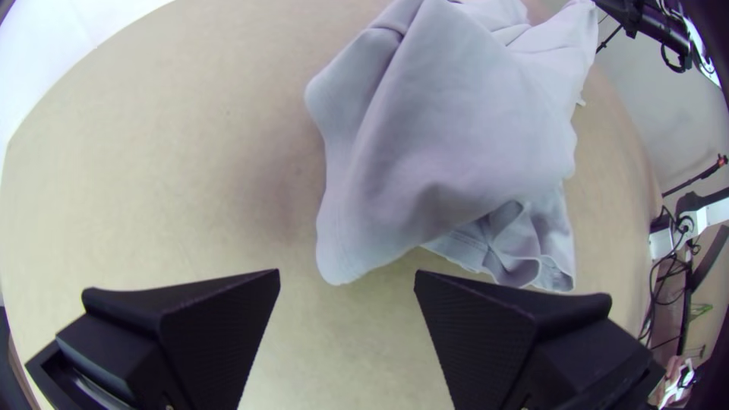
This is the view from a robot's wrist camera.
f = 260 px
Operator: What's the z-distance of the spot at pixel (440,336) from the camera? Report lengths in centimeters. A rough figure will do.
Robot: Its depth is about 9cm.
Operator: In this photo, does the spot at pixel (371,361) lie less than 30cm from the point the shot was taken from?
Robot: yes
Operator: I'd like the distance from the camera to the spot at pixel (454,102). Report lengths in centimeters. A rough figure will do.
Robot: It's roughly 12cm from the lens.
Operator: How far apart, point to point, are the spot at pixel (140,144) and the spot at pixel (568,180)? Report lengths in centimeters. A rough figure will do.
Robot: Around 39cm, point to point.
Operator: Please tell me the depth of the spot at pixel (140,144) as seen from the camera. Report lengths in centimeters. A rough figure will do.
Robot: The depth is 15cm.
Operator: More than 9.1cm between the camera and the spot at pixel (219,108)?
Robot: yes
